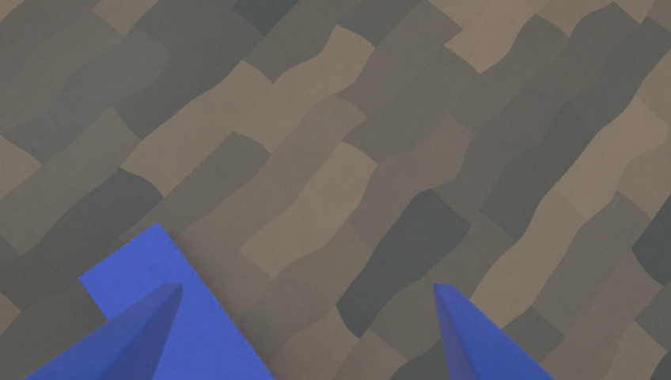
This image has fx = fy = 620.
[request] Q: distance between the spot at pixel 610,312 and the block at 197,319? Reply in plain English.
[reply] Approximately 18.6 cm.
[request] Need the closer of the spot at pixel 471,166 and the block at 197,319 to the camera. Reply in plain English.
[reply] I'd say the block at 197,319.
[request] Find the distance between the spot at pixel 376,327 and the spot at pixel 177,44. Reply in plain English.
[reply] About 16.0 cm.
